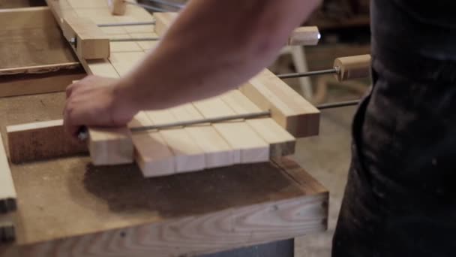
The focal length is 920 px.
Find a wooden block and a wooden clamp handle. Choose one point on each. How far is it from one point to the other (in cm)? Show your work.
Wooden block: pixel (41, 142), depth: about 141.6 cm
Wooden clamp handle: pixel (352, 67), depth: about 156.1 cm
Difference across the image: about 51.3 cm
Depth difference = 156.1 - 141.6 = 14.5 cm
Total distance = sqrt(difference across the image^2 + depth difference^2) = sqrt(51.3^2 + 14.5^2) = 53.3 cm
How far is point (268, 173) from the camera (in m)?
1.39
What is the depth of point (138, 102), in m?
1.21
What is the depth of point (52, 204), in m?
1.30
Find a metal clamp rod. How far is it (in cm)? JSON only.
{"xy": [182, 124], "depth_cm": 132.6}
